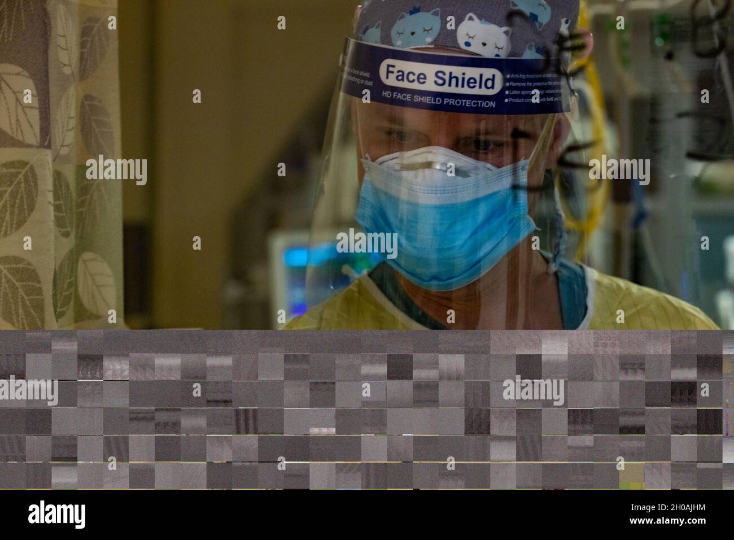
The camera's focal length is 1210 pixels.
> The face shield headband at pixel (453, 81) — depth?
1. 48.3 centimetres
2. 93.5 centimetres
2.
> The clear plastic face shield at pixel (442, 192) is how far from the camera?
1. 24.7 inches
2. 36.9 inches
2.
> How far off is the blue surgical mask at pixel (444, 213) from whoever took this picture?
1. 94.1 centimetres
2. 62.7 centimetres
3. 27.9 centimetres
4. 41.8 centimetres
1.
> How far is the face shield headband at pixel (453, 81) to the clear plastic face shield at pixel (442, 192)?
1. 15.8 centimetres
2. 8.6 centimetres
2.
